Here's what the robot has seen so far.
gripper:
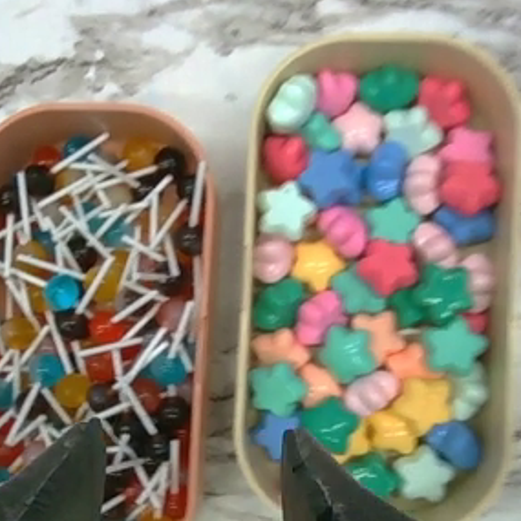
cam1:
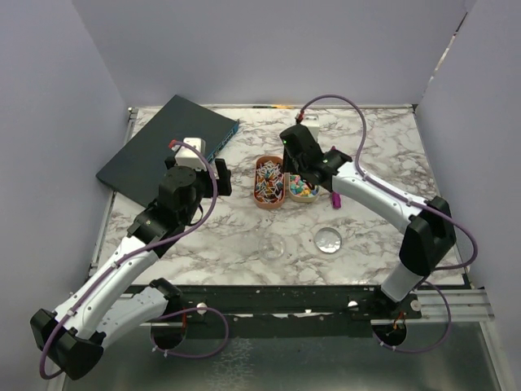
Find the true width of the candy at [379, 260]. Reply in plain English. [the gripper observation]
Best guess: 2.2 cm.
